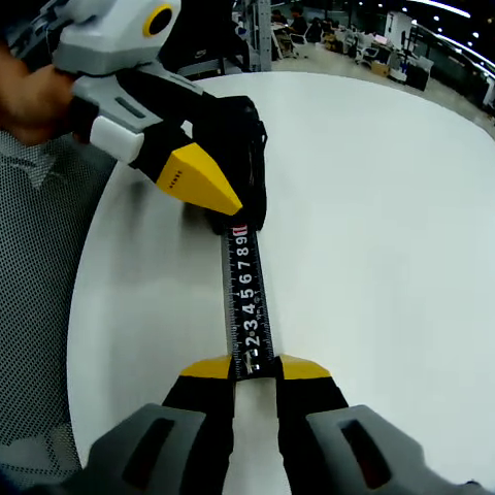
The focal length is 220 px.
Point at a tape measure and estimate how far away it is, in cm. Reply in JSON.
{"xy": [246, 315], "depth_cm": 12.4}
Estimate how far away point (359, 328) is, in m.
0.131
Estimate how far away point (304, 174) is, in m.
0.199
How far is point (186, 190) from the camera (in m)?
0.113
